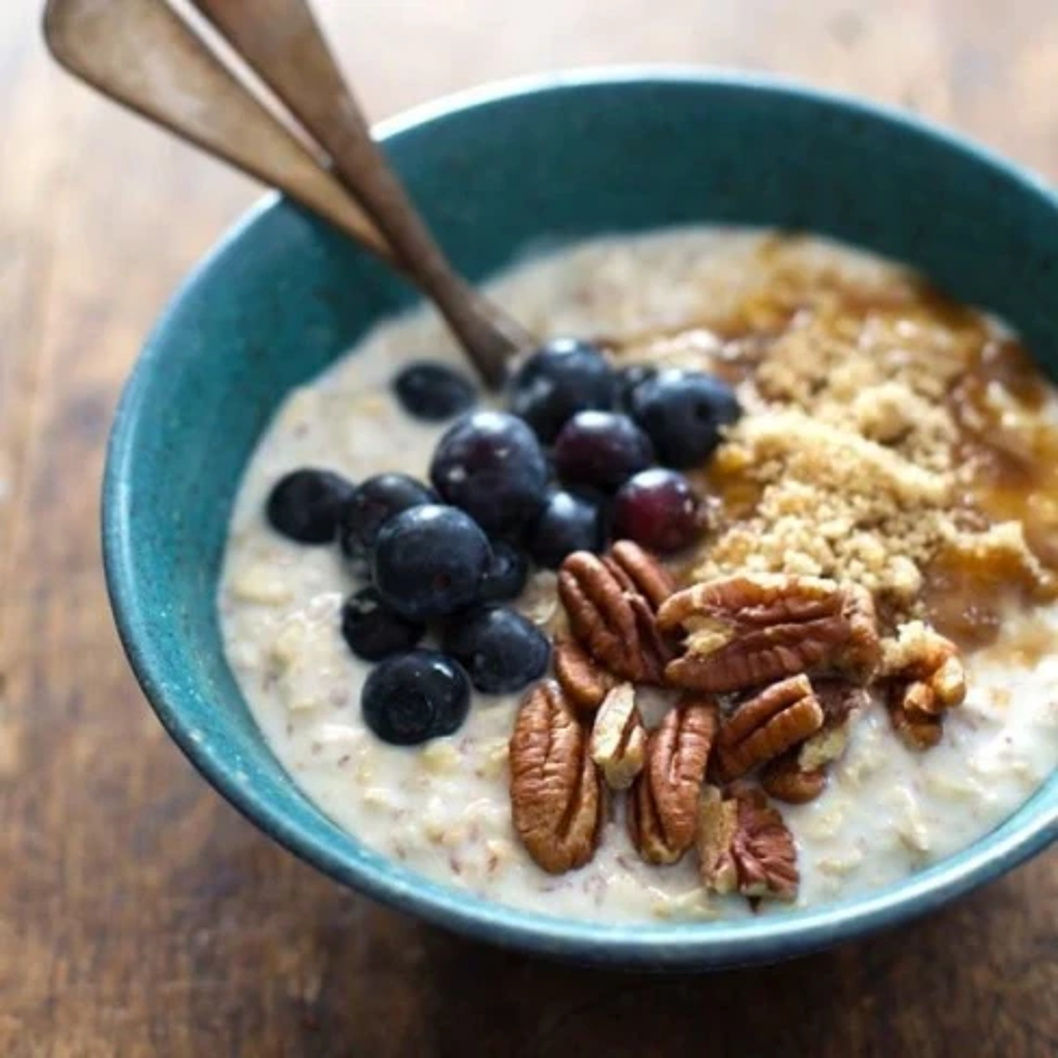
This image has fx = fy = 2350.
Q1. Which is further into the scene, the pecan at (770, 631) or the spot at pixel (634, 118)?
A1. the spot at pixel (634, 118)

Q2. How far away from the viewer does the blueberry at (491, 471) sit?
A2. ~34.4 centimeters

Q3. Say the depth of the spot at pixel (102, 126).
A3. ~45.5 centimeters

Q4. Is the spot at pixel (623, 142) less than 30 centimeters from the camera?
A4. no

Q5. how far away is the spot at pixel (660, 482) from the camera in this shot
A5. ~34.8 centimeters

